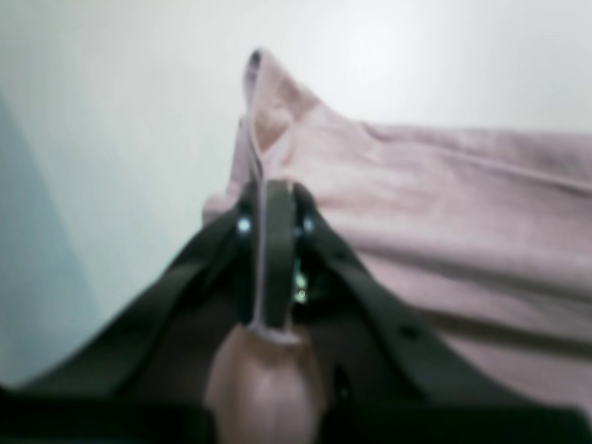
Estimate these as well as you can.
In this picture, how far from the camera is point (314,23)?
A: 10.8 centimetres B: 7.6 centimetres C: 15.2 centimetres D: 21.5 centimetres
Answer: C: 15.2 centimetres
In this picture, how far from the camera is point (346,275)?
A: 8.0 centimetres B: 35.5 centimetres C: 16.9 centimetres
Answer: A: 8.0 centimetres
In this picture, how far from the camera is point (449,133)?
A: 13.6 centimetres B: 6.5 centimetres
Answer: A: 13.6 centimetres
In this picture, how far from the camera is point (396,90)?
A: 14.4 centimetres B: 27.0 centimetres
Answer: A: 14.4 centimetres
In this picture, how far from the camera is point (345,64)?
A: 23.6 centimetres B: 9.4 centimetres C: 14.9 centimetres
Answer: C: 14.9 centimetres
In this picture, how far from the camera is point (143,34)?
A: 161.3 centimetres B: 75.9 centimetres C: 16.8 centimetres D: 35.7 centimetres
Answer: C: 16.8 centimetres
